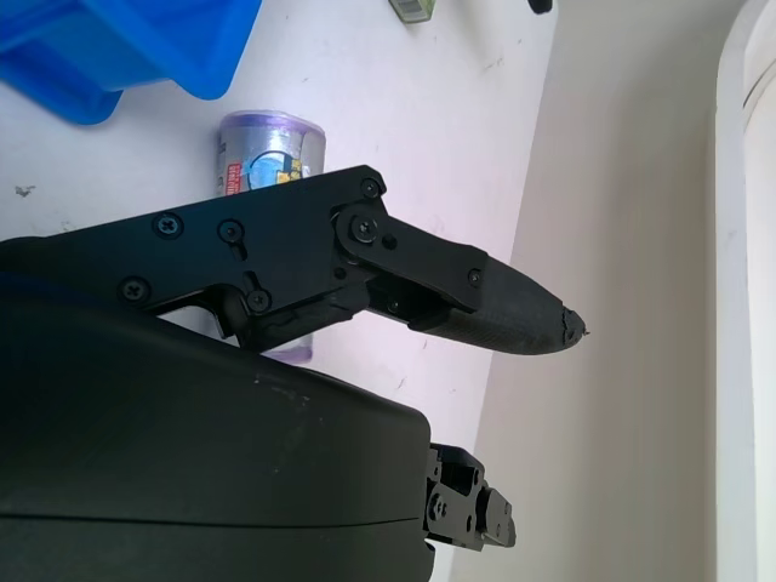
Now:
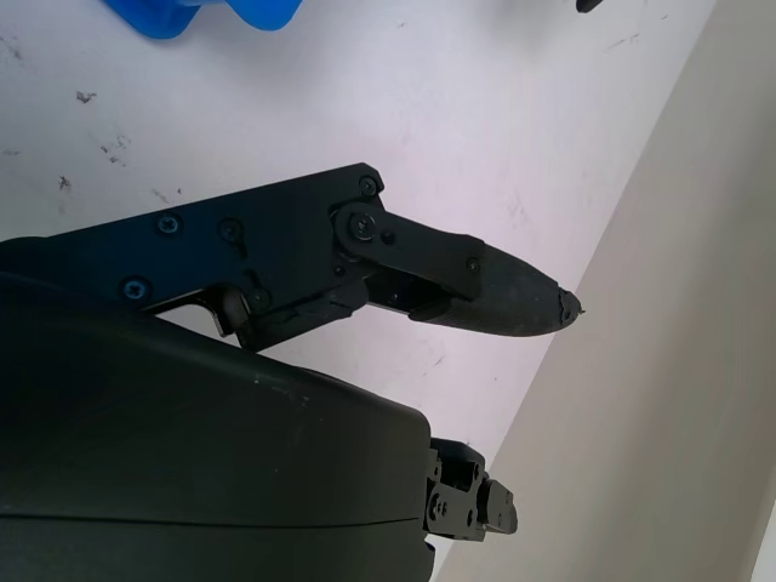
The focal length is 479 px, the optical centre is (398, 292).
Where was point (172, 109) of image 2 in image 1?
[111, 188]
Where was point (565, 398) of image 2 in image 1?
[519, 392]
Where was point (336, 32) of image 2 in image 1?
[248, 94]
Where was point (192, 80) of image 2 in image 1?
[125, 158]
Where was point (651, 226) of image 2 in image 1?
[554, 220]
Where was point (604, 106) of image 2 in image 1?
[489, 123]
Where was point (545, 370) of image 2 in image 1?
[494, 371]
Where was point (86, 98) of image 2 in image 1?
[27, 191]
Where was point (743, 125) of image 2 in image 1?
[605, 121]
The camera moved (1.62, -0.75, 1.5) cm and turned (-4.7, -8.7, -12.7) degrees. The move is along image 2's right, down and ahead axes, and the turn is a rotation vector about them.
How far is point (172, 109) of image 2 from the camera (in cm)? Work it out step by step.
Match in image 1: (111, 188)
Lens distortion: small
Without the rotation = (111, 188) rotated by (4.7, 8.7, 12.7) degrees = (228, 105)
Disparity in x = 228 - 172 = 56 px
Pixels from centre = 228 - 398 = -170 px
Depth = (focal length · move right - pixels from centre · move ahead) / disparity = (479 · 1.62 - (-170) · 1.5) / 56 = (775.98 - (-255)) / 56 = 1030.98 / 56 = 18.4 cm
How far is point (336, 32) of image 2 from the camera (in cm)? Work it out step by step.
Match in image 1: (248, 94)
Lens distortion: small
Without the rotation = (248, 94) rotated by (4.7, 8.7, 12.7) degrees = (371, 32)
Disparity in x = 371 - 336 = 35 px
Pixels from centre = 371 - 398 = -27 px
Depth = (focal length · move right - pixels from centre · move ahead) / disparity = (479 · 1.62 - (-27) · 1.5) / 35 = (775.98 - (-40.5)) / 35 = 816.48 / 35 = 23.3 cm
